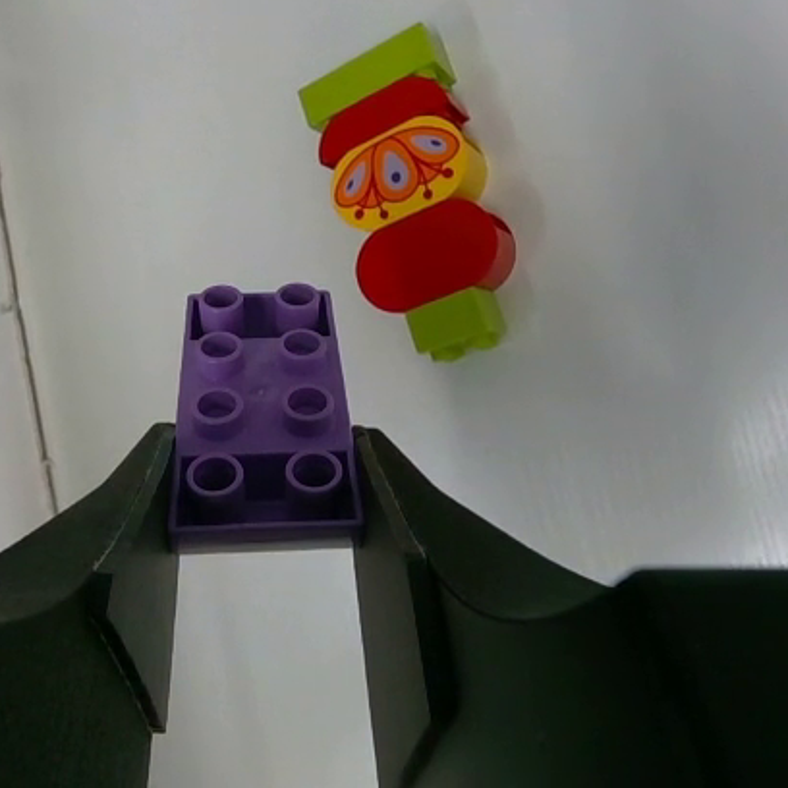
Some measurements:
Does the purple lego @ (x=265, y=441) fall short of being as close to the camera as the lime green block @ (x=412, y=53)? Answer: no
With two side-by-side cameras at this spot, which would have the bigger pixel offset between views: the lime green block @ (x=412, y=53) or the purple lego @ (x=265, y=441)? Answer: the purple lego
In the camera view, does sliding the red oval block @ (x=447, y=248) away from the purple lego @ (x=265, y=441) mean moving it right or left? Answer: right
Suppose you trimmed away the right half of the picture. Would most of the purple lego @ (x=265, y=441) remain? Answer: yes
